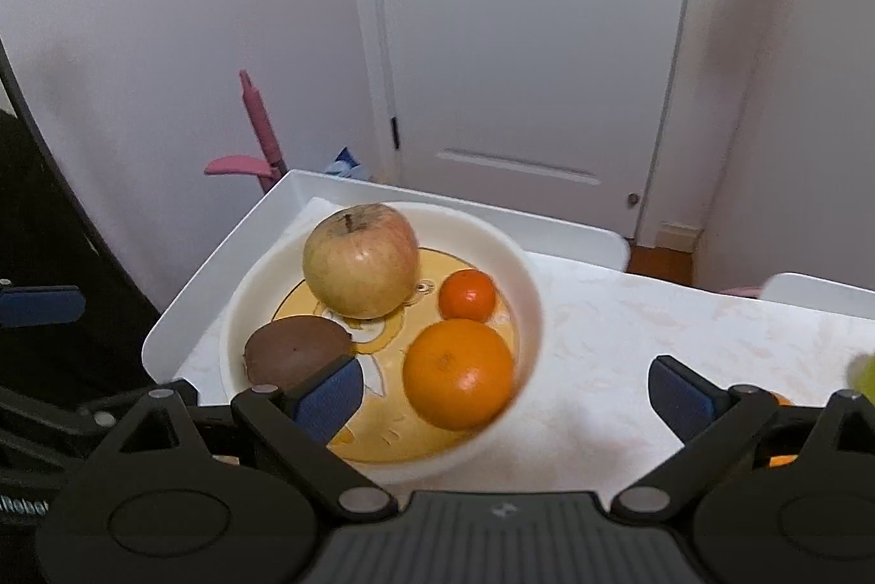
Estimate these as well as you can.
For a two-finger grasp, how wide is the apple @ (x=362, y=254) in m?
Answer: 0.07 metres, roughly.
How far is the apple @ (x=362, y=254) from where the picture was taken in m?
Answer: It's roughly 0.26 metres from the lens.
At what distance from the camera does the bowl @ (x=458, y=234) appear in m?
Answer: Roughly 0.33 metres.
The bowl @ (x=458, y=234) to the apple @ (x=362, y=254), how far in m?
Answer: I get 0.09 metres.
